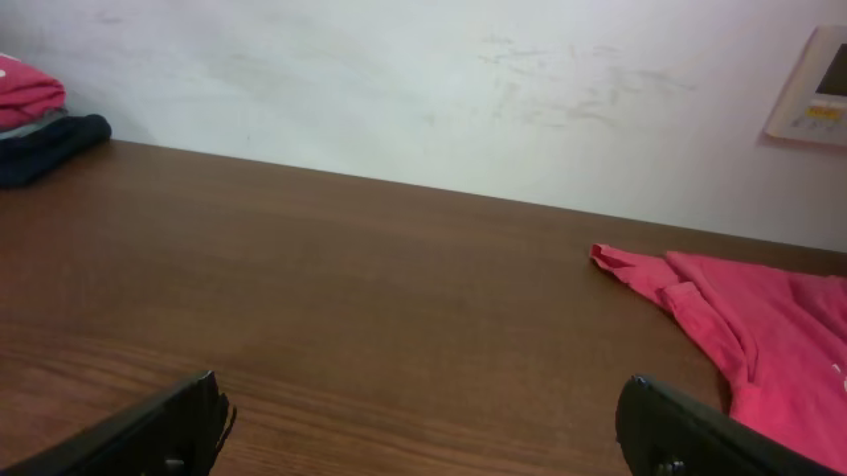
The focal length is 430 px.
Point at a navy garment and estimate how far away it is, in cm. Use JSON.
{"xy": [33, 152], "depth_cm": 53.6}
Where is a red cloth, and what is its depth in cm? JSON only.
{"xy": [760, 315], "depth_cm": 40.8}
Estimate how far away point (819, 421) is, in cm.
31.4
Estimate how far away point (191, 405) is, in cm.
8.3
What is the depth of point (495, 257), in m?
0.475
